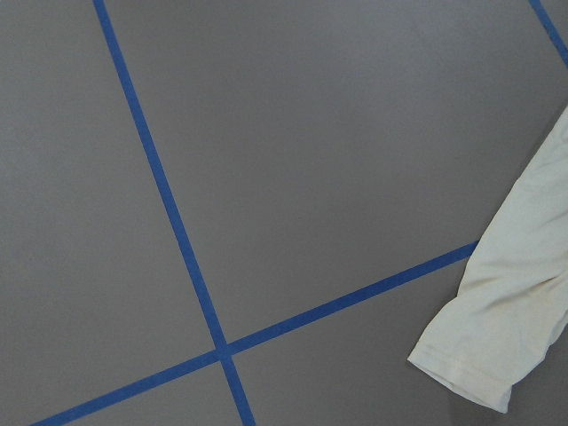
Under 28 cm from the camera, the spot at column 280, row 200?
no

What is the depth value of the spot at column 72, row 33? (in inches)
15.7 in

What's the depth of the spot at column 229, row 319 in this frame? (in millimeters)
349 mm

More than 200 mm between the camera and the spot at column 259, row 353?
yes

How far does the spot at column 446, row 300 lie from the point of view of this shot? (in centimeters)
35.0 cm

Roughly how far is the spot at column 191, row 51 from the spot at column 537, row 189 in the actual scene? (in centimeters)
34.1 cm

